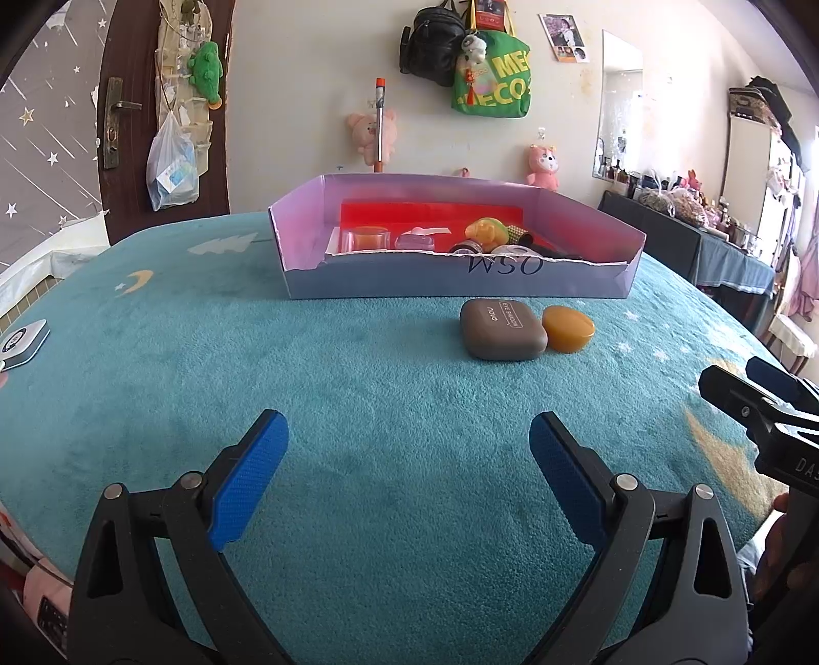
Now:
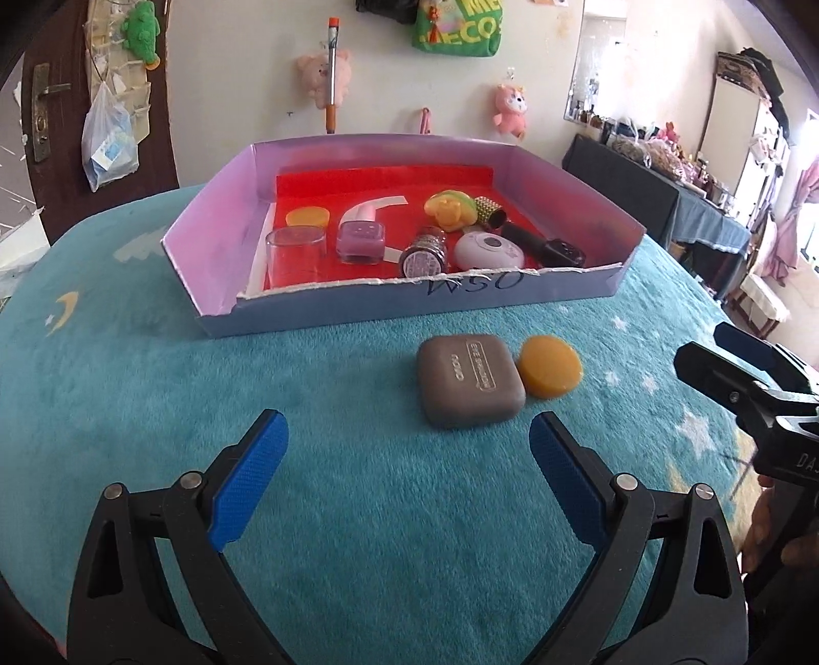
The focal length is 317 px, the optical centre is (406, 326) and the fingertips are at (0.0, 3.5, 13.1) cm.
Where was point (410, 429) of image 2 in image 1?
[455, 359]
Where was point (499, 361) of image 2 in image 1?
[526, 314]
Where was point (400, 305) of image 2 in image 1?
[447, 282]
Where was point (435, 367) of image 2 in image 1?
[474, 313]
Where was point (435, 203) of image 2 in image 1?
[474, 227]
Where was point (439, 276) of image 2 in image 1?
[478, 255]
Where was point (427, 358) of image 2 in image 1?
[468, 309]
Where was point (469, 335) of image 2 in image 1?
[501, 299]
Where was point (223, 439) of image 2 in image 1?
[295, 358]
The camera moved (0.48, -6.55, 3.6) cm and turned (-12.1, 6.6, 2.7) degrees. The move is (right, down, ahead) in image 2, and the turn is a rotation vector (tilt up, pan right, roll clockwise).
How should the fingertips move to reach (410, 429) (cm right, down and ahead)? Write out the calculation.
Same point in image 1: (455, 359)
Lens distortion: small
Corrected for the turn = (455, 359) rotated by (12.1, -6.6, -2.7) degrees = (418, 290)
Shift in y = 290 − 429 = -139 px
Pixels from centre = 290 − 326 = -36 px
Depth = (focal length × move down − pixels from centre × move ahead) ÷ shift = (317 × (-6.55) − (-36) × 3.6) ÷ (-139) = (-2076.35 − (-129.6)) ÷ (-139) = -1946.75 ÷ (-139) = 14.0 cm
Right of the camera ≈ 0.2 cm
Down from the camera ≈ 4.7 cm
From the fingertips = (right, down, depth) − fingertips = (0.2, 4.7, 14.0) − (0.0, 3.5, 13.1) = (0.2, 1.2, 0.9) cm
Between the fingers? maybe
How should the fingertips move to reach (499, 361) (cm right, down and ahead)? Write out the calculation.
Same point in image 1: (526, 314)
Lens distortion: small
Corrected for the turn = (526, 314) rotated by (12.1, -6.6, -2.7) degrees = (487, 242)
Shift in y = 242 − 361 = -119 px
Pixels from centre = 242 − 326 = -84 px
Depth = (focal length × move down − pixels from centre × move ahead) ÷ shift = (317 × (-6.55) − (-84) × 3.6) ÷ (-119) = (-2076.35 − (-302.4)) ÷ (-119) = -1773.95 ÷ (-119) = 14.9 cm
Right of the camera ≈ 4.6 cm
Down from the camera ≈ 1.7 cm
From the fingertips = (right, down, depth) − fingertips = (4.6, 1.7, 14.9) − (0.0, 3.5, 13.1) = (4.6, -1.8, 1.8) cm
Between the fingers? no
